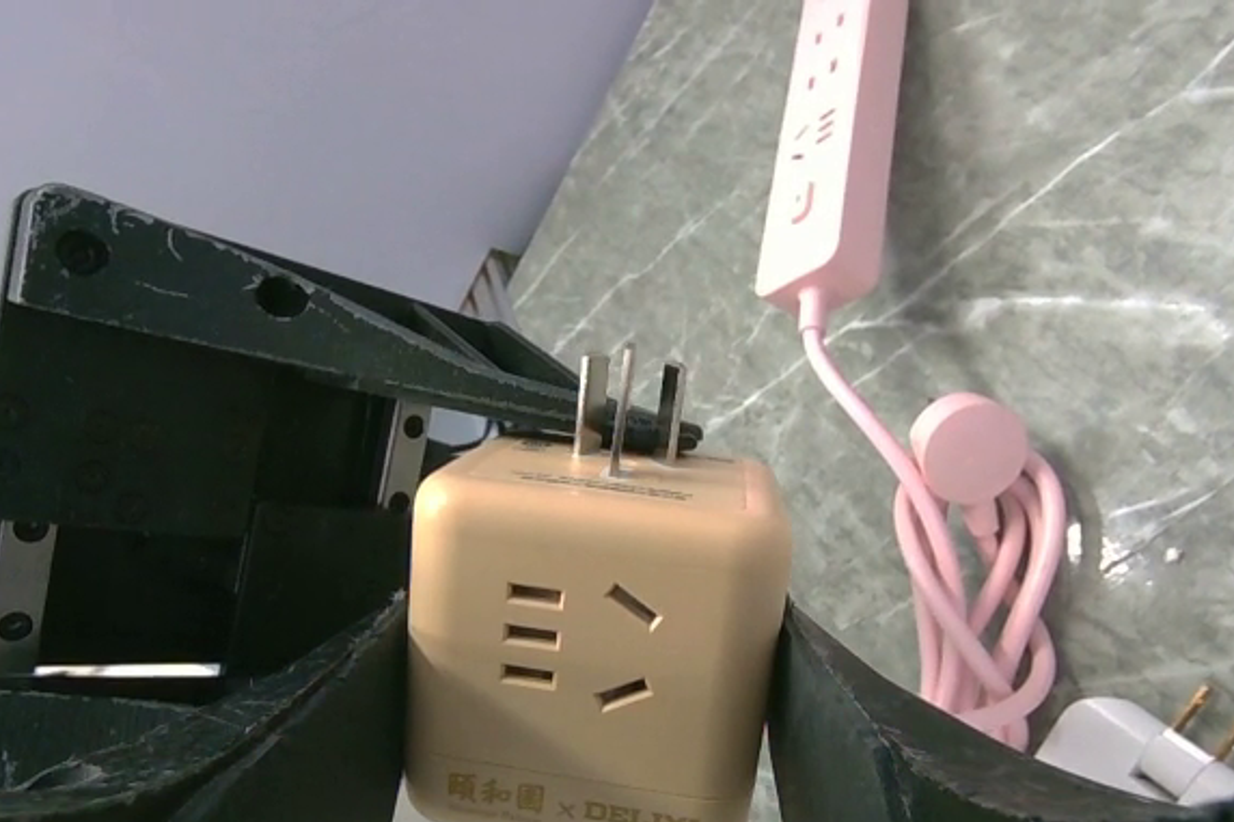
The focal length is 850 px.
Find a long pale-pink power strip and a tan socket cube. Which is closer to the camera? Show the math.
Long pale-pink power strip: at (969, 458), depth ≈ 28.5 cm
Tan socket cube: at (594, 613), depth ≈ 12.1 cm
Depths: 12.1 < 28.5
Answer: tan socket cube
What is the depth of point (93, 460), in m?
0.161
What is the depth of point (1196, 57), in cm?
28.2
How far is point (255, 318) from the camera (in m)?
0.154
